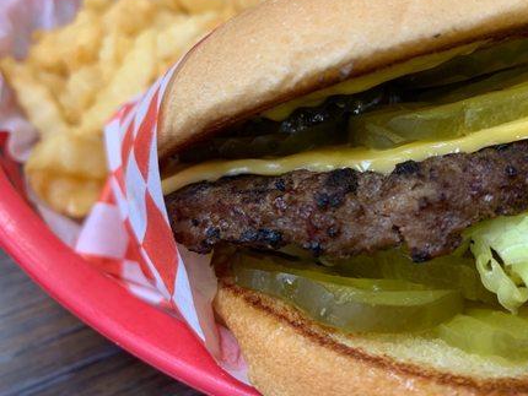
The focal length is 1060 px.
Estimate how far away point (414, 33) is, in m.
0.219
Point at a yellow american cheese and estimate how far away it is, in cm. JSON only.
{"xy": [396, 157], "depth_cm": 23.6}
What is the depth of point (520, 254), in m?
0.228
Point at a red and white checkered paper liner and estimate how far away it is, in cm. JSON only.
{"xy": [147, 231], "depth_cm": 26.6}
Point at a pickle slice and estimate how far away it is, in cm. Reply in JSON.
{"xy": [477, 107], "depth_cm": 23.4}
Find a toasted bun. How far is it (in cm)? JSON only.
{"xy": [380, 28], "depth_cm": 22.1}
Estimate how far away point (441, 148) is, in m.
0.235
